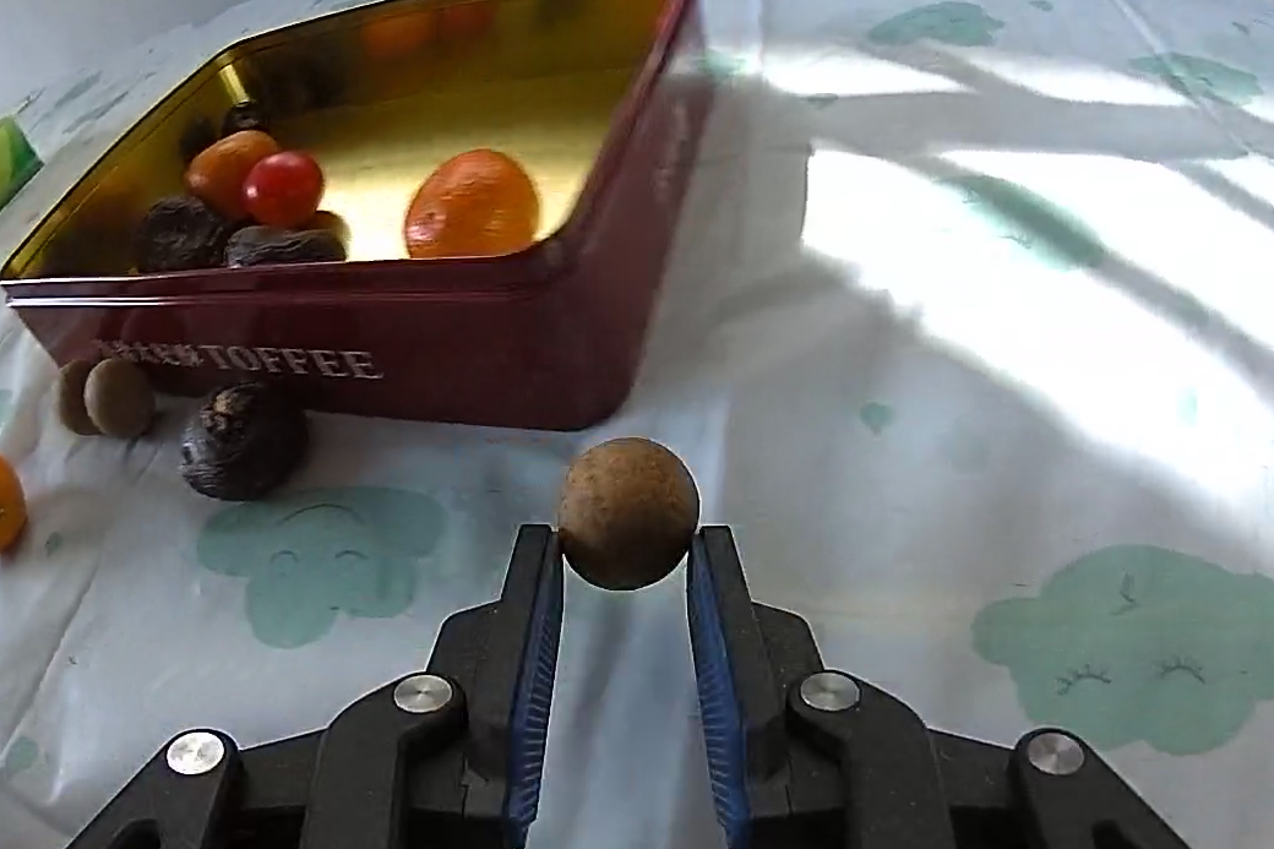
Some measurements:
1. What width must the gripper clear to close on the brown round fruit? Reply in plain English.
2.2 cm, roughly.
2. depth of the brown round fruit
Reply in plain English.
11.4 cm, roughly.
